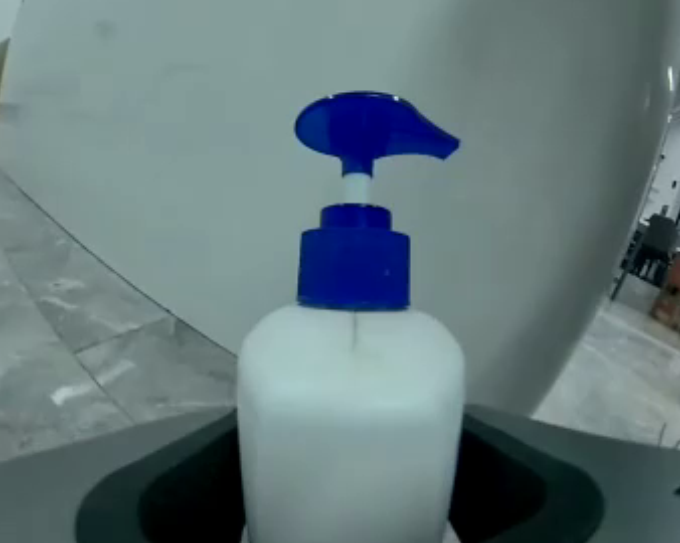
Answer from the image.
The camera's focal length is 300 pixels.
- Which of point column 328, row 451 and point column 61, row 190 is the camera farther from? Use a full sentence.
- In terms of distance to the camera, between point column 328, row 451 and point column 61, row 190 the larger belongs to point column 61, row 190.
- Based on this photo, what's the distance between point column 302, row 453 and point column 343, row 481? I need it in m. Use a full sentence.
- The 3D distance between point column 302, row 453 and point column 343, row 481 comes to 0.01 meters.
- Distance of point column 343, row 481 from the lens? I need it in m. Use a full sentence.
- The distance between the lens and point column 343, row 481 is 0.06 meters.
- What distance is point column 308, row 437 from the camera at? I need it in m. Use a full sentence.
- In this image, the depth of point column 308, row 437 is roughly 0.06 meters.
- Now find how far point column 61, row 190 is from point column 308, row 437. I need it in m. Use a full sentence.
- A straight line from point column 308, row 437 to point column 61, row 190 would be 0.66 meters long.
- How far off is point column 302, row 453 from whoever took this picture? I need it in m. Use a full sentence.
- The camera is separated from point column 302, row 453 by 0.06 meters.
